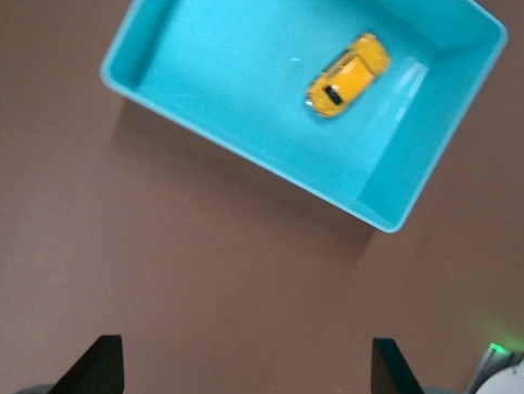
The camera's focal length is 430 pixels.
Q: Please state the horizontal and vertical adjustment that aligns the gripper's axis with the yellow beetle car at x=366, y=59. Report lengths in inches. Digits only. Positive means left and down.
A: (-4.5, -6.8)
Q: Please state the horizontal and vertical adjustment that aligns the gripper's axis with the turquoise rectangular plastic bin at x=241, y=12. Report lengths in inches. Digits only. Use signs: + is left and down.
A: (1.1, -8.7)
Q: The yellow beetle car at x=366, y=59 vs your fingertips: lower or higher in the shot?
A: higher
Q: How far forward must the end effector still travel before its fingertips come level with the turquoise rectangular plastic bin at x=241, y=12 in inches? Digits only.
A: 13.0
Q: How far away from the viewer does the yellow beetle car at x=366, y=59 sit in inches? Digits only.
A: 19.1
